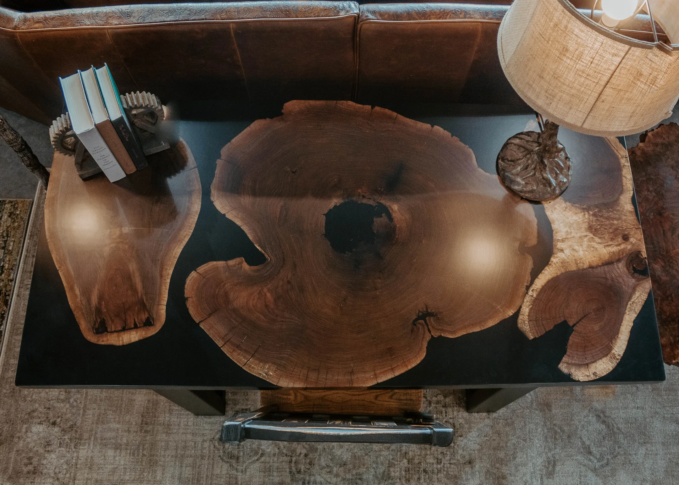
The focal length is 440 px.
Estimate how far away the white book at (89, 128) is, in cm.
105.6
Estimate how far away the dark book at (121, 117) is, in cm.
107.8
